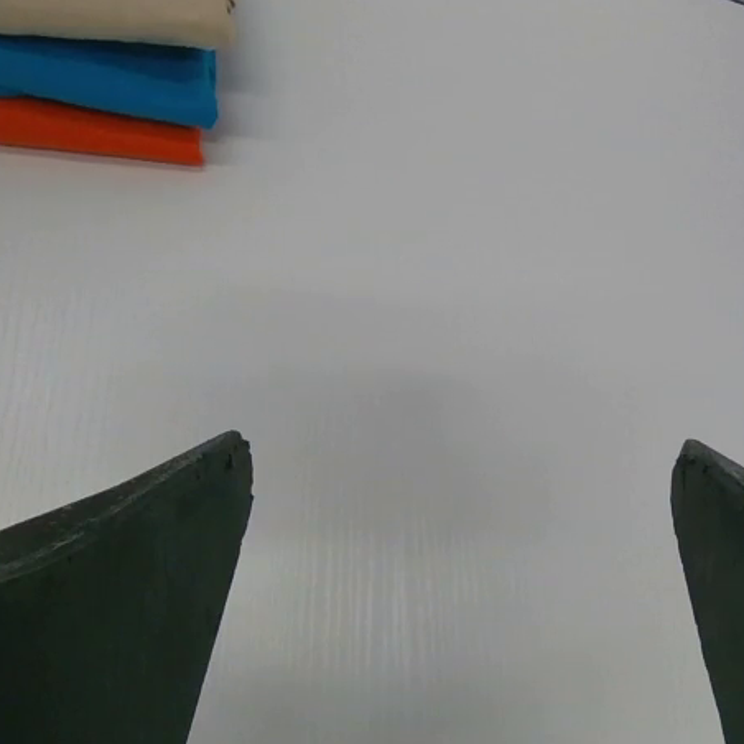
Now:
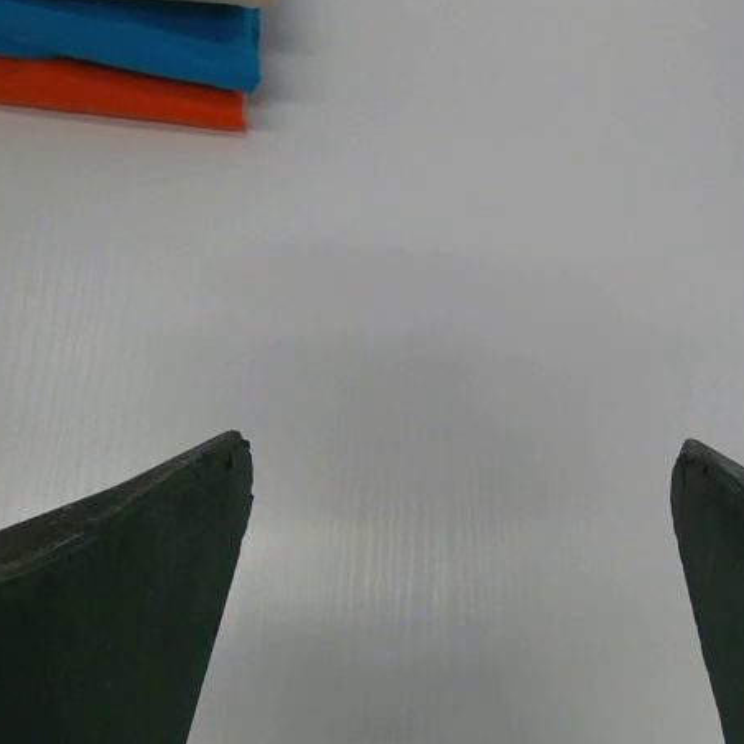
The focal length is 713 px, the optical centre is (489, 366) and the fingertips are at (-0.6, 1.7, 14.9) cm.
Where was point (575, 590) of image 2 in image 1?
[541, 607]
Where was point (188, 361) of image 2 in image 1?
[149, 391]
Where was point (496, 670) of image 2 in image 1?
[466, 686]
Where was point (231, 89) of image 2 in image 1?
[189, 126]
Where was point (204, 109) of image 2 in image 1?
[163, 145]
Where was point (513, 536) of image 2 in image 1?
[479, 558]
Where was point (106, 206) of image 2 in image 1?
[66, 239]
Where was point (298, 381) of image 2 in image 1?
[259, 411]
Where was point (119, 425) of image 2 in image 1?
[81, 452]
